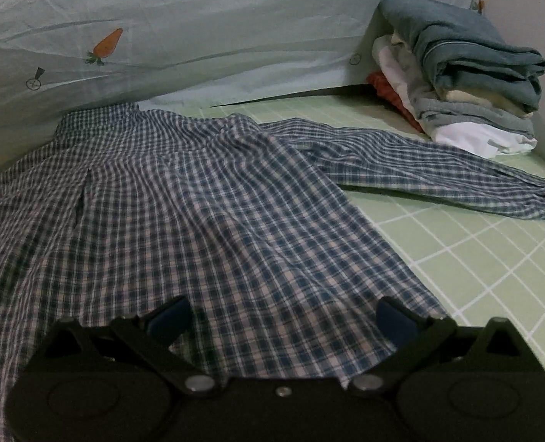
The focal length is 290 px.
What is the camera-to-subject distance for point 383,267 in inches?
6.70

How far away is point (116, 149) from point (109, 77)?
0.447ft

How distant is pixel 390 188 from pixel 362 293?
0.115 meters

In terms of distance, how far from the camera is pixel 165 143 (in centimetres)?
32.0

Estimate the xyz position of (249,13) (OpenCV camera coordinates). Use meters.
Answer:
(-0.037, -0.306, 0.338)

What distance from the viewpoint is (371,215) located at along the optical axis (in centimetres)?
22.4

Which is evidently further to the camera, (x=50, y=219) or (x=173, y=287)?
(x=50, y=219)

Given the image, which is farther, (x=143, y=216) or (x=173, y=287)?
(x=143, y=216)

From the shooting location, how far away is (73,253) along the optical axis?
7.00 inches

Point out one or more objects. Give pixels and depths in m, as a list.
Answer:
- green gridded bed sheet (491, 271): 0.168 m

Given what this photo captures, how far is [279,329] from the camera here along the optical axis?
0.473 ft

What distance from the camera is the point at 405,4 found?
33.6 centimetres

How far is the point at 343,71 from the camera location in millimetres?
497

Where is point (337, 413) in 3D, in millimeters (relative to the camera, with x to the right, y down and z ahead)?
(12, 37, 45)

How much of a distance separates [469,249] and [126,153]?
1.204 feet

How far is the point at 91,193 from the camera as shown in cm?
23.7

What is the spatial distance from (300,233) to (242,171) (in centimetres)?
8.9

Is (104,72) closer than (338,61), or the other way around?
(104,72)
